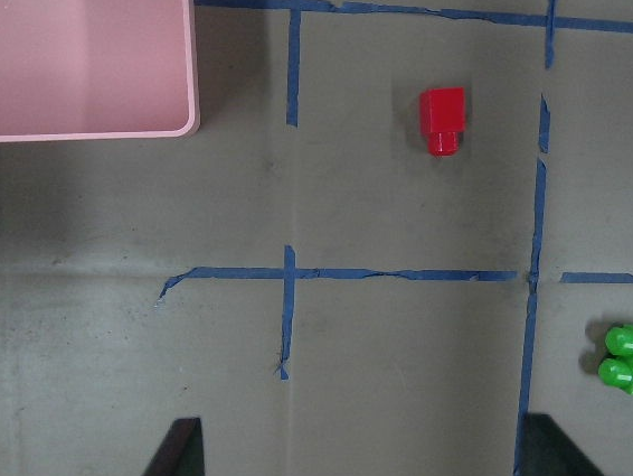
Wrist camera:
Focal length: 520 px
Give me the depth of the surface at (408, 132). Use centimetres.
Roughly 47.7 centimetres.
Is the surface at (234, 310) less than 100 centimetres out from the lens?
Yes.
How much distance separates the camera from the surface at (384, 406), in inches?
Roughly 19.8 inches from the viewpoint.
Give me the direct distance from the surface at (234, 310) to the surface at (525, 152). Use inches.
Roughly 12.2 inches in a straight line.
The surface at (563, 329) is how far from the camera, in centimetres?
It's roughly 51.3 centimetres from the lens.
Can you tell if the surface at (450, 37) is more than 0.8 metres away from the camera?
No.
